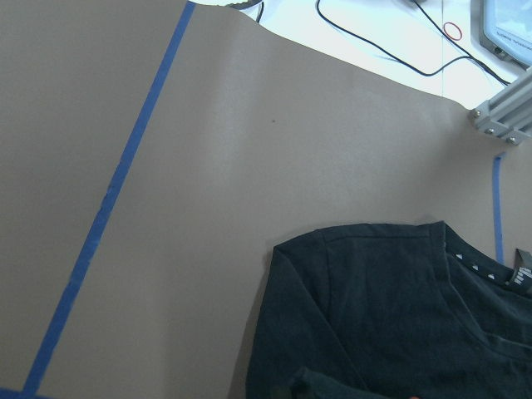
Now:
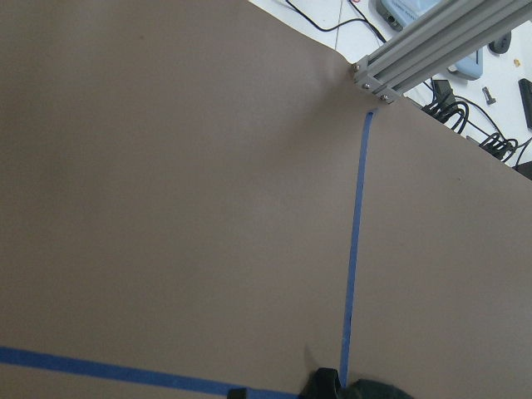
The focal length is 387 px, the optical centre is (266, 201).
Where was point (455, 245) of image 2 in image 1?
out of view
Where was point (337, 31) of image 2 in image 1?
[442, 73]
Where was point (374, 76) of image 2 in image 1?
[498, 121]
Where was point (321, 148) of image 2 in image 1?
[451, 201]
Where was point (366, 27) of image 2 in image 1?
[472, 64]
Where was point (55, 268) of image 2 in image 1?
[223, 343]
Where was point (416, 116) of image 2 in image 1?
out of view
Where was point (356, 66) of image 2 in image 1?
[475, 112]
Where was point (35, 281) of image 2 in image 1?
[208, 355]
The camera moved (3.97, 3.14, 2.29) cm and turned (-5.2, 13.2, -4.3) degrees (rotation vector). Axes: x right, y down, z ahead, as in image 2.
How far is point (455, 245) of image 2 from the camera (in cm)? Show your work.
Match in image 1: out of view, so can't triangulate
Depth ≈ 51.5 cm
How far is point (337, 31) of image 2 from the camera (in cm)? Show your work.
Match in image 1: (442, 73)
Lens distortion: small
With the camera's turn undone = (442, 73) rotated by (5.2, -13.2, 4.3) degrees = (357, 54)
Disparity in y = 54 − 31 = 23 px
Pixels from centre = 54 − 201 = -147 px
Depth = (focal length × move down − pixels from centre × move ahead) / disparity = (387 × 3.14 − (-147) × 2.29) / 23 = (1215.18 − (-336.63)) / 23 = 1551.81 / 23 = 67.5 cm
